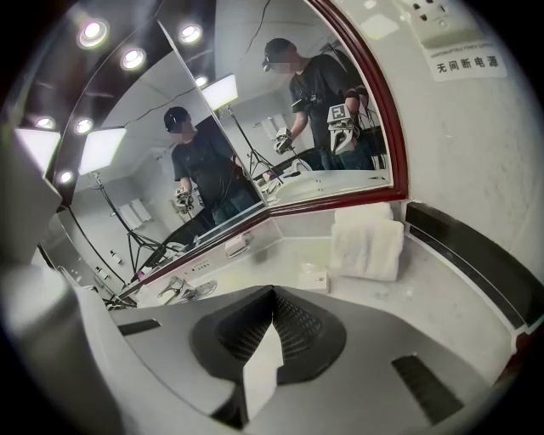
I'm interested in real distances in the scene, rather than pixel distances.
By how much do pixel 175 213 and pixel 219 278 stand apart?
1867 millimetres

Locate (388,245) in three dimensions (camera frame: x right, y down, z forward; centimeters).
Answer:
(19.7, 4.3, 17.7)

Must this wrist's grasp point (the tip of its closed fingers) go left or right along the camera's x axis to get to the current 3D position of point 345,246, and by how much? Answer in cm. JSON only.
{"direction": "right", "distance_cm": 14.1}

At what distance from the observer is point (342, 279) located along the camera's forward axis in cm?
24.7

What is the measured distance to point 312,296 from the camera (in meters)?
0.088

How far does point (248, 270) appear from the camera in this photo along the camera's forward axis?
42.4cm

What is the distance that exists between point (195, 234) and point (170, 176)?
1.011 metres

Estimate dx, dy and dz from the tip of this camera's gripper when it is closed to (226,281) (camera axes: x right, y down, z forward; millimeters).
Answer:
(-163, 166, 318)

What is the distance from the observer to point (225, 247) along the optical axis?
1.306 ft

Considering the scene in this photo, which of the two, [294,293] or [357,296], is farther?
[357,296]

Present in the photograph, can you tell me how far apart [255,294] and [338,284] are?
0.761 feet

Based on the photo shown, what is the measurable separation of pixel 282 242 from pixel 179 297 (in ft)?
1.443

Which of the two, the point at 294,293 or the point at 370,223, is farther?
the point at 370,223

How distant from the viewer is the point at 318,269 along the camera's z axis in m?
0.300

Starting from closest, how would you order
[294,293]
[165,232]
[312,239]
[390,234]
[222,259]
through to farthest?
[294,293] < [390,234] < [312,239] < [222,259] < [165,232]

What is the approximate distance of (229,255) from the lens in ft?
1.292

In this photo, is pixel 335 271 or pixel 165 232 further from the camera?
pixel 165 232

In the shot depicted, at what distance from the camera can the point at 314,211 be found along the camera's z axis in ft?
1.090

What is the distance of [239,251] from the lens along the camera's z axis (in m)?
0.388

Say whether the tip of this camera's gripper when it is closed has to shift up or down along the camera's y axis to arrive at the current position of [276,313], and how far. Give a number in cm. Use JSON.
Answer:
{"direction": "down", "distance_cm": 2.6}

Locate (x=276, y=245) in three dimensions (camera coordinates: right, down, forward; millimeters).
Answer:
(11, 90, 461)

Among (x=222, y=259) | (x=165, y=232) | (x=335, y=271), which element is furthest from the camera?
(x=165, y=232)

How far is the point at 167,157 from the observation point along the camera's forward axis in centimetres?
163.1

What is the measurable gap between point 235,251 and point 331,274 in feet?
0.925

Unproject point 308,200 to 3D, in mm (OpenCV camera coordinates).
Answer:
(91, -55, 331)

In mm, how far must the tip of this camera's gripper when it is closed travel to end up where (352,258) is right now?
191

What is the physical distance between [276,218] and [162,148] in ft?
7.855
